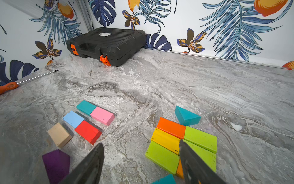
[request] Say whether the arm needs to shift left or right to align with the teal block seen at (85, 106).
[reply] Left.
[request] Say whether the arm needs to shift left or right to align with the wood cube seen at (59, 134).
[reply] Left.
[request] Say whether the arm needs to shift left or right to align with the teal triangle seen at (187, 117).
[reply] Right.
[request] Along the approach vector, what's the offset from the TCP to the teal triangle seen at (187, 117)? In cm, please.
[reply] ~12.3 cm.
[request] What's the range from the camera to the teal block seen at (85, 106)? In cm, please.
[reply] ~30.0 cm.
